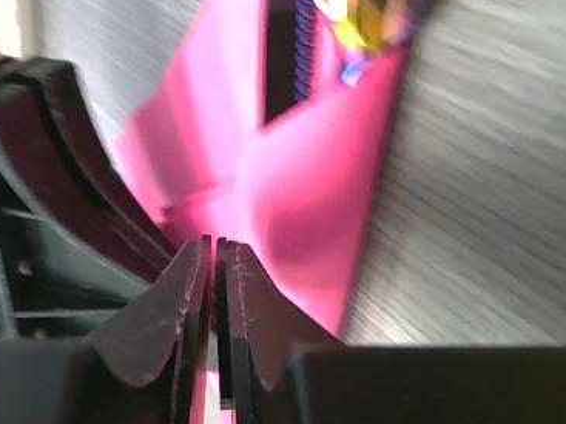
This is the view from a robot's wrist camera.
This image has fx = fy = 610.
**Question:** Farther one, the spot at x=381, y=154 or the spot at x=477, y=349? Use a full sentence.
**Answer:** Comparing how far the spot at x=381, y=154 and the spot at x=477, y=349 are from the camera, the farther is the spot at x=381, y=154.

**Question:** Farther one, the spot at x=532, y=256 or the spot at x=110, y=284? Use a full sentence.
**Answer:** Comparing how far the spot at x=532, y=256 and the spot at x=110, y=284 are from the camera, the farther is the spot at x=110, y=284.

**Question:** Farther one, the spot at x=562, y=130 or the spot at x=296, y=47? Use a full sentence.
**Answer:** Comparing how far the spot at x=562, y=130 and the spot at x=296, y=47 are from the camera, the farther is the spot at x=296, y=47.

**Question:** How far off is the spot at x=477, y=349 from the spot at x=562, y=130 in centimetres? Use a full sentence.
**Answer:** The actual distance between the spot at x=562, y=130 and the spot at x=477, y=349 is close to 7 cm.

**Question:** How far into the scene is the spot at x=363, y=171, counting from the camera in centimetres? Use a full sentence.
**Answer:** Relative to the camera, the spot at x=363, y=171 sits at a depth of 13 cm.

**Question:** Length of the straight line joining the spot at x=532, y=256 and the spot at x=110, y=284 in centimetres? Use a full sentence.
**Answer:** Taking depth into account, the spot at x=532, y=256 and the spot at x=110, y=284 are 14 cm apart.

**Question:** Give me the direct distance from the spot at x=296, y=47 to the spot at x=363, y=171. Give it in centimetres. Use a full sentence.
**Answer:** The Euclidean distance from the spot at x=296, y=47 to the spot at x=363, y=171 measures 3 cm.

